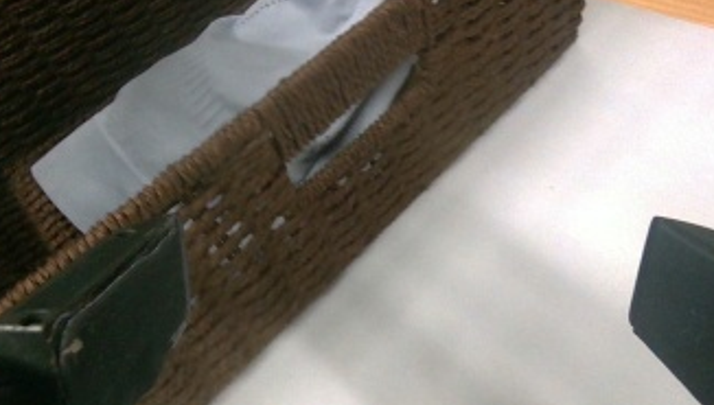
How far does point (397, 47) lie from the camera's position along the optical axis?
7.48 inches

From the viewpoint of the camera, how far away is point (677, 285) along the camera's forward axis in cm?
7.8

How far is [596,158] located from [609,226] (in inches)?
1.74

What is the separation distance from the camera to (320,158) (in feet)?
0.71

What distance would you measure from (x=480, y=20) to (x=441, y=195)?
94 millimetres

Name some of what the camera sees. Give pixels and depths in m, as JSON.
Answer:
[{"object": "cloth", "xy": [228, 60], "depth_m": 0.260}]

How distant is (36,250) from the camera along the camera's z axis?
0.980 ft

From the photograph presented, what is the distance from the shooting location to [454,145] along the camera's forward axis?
0.26 meters

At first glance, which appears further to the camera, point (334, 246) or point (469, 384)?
point (334, 246)

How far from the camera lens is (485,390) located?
205 millimetres

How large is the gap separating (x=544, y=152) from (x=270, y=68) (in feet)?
0.52

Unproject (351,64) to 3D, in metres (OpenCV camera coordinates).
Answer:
(-0.002, -0.051, 0.176)

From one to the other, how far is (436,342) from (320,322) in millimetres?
58

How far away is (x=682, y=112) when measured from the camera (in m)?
0.27

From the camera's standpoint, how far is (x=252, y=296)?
0.20 m

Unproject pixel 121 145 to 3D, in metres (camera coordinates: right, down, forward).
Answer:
(-0.134, -0.032, 0.272)

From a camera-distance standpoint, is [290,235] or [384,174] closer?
[290,235]

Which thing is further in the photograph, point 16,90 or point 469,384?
point 16,90
